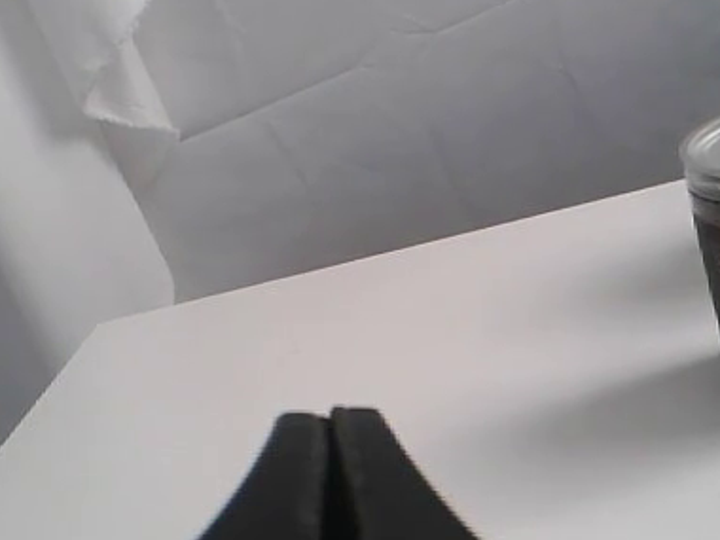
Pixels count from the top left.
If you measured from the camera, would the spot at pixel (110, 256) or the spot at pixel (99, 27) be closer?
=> Of the two, the spot at pixel (110, 256) and the spot at pixel (99, 27), the one nearest the camera is the spot at pixel (99, 27).
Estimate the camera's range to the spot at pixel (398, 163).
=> Measured from the camera, the spot at pixel (398, 163) is 0.811m away.
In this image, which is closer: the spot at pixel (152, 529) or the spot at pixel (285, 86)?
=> Of the spot at pixel (152, 529) and the spot at pixel (285, 86), the one in front from the camera's view is the spot at pixel (152, 529).
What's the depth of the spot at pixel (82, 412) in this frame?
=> In this image, the depth of the spot at pixel (82, 412) is roughly 0.634m.
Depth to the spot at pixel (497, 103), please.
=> Looking through the camera, the spot at pixel (497, 103) is about 0.778m away.
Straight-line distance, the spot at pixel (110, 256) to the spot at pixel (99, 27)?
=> From the spot at pixel (110, 256) to the spot at pixel (99, 27) it is 0.212m.
